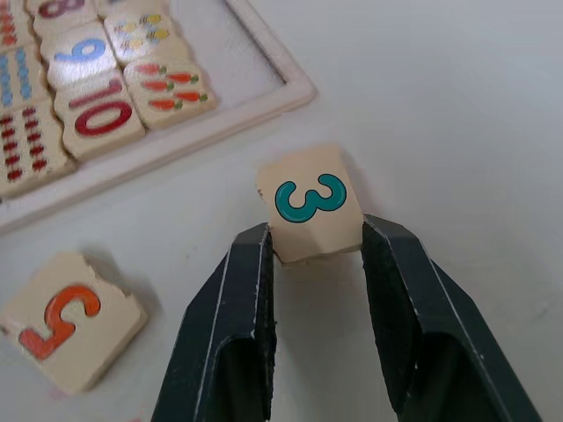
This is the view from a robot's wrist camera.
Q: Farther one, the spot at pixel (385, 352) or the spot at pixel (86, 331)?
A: The spot at pixel (86, 331).
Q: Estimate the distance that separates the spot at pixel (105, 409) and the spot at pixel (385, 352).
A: 2.9 inches.
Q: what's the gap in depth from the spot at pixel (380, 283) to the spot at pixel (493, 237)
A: 1.0 inches.
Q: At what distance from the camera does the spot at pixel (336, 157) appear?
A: 4.2 inches.
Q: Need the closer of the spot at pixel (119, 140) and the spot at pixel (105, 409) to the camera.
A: The spot at pixel (105, 409).
